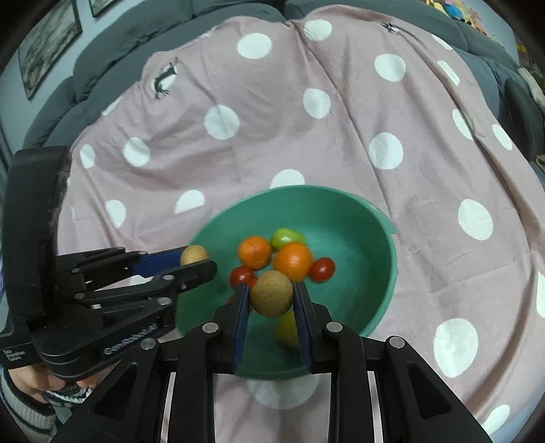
Please estimate how far the surface at x=263, y=372 lies from the surface at x=227, y=411. [centimetres] Return JSON. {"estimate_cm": 10.0}
how far away is the surface at x=333, y=314 from the surface at x=441, y=199
[centimetres] Return JSON. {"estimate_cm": 24.4}
What is the depth value of the surface at x=263, y=372 in centimetres? Return JSON. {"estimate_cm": 11.0}
Camera distance of the surface at x=117, y=268 in centimetres? Return JSON. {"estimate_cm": 12.9}
What distance is there between the surface at x=262, y=234 and the surface at x=117, y=268 in centimetres? Return JSON. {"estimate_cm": 18.5}
Between the surface at x=333, y=314 and the surface at x=441, y=199, which is further from where the shot was taken? Return JSON. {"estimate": "surface at x=441, y=199"}
How far away does the surface at x=407, y=120 sit from the point where this was shot in centimetres? Return JSON. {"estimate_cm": 27.4}
